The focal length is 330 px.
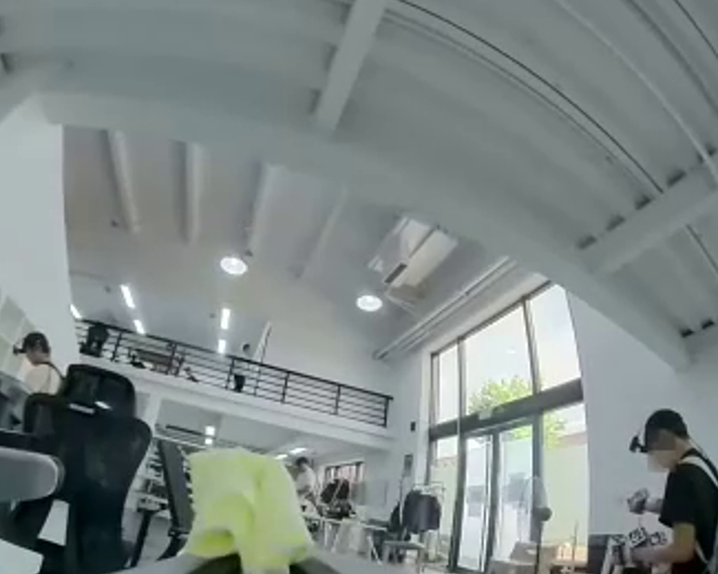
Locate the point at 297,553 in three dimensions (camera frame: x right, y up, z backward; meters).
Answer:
(-0.015, -0.078, -0.077)

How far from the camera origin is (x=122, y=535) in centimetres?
77.5

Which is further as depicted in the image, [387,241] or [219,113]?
[387,241]

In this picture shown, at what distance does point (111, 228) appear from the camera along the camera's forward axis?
6024 millimetres

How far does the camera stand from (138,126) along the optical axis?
140.7cm

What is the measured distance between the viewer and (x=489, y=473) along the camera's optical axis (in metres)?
4.776

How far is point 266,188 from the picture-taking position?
5758mm

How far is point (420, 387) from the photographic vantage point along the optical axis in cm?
677.0

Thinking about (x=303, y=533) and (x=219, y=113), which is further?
(x=219, y=113)

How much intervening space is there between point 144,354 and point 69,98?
568.5 cm

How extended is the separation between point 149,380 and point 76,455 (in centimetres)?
544.5

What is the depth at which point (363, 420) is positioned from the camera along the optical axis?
7.068 m

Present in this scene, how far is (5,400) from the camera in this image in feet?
2.444

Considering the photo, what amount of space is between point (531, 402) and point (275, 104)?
5.021 m

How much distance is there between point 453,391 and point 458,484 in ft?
5.781

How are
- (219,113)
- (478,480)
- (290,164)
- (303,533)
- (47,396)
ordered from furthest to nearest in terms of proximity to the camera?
(478,480) > (290,164) > (219,113) > (47,396) > (303,533)

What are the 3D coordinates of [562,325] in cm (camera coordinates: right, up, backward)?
(301.2, -42.4, -484.0)

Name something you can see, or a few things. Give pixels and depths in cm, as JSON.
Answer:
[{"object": "cloth", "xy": [241, 526], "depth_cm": 7.9}]
